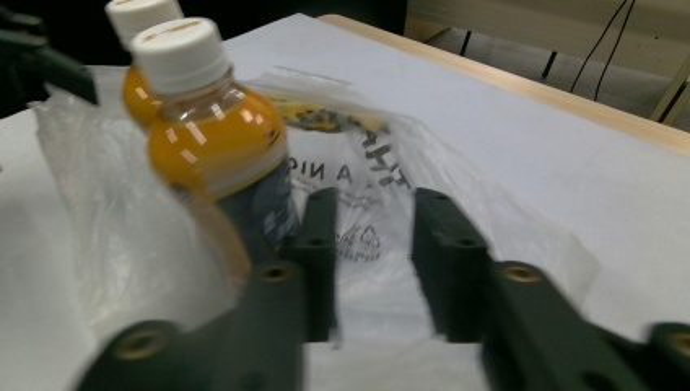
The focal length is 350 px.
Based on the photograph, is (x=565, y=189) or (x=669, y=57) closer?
(x=565, y=189)

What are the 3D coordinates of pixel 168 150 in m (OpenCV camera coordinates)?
(-0.067, -0.017, 0.135)

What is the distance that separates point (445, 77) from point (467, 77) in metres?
0.03

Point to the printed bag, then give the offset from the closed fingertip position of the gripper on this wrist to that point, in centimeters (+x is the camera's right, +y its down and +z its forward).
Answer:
(366, 196), offset (0.9, -0.8, 16.6)

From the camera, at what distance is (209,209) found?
14.8 cm

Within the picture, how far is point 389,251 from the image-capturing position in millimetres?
249

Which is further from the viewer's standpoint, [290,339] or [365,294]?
[365,294]

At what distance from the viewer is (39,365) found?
216 millimetres

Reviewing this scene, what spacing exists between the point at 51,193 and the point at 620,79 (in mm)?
1805

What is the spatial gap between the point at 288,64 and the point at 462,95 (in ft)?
0.76

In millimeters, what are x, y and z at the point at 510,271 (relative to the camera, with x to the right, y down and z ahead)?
(33, 15, 70)

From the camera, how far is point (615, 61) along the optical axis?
1.20 m

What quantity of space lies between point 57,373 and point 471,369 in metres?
0.24

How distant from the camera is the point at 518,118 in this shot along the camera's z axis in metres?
0.34

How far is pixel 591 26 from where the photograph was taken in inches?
47.04

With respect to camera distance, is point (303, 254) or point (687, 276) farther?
point (687, 276)

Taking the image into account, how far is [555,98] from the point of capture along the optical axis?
0.38 m

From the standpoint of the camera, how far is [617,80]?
4.587 feet
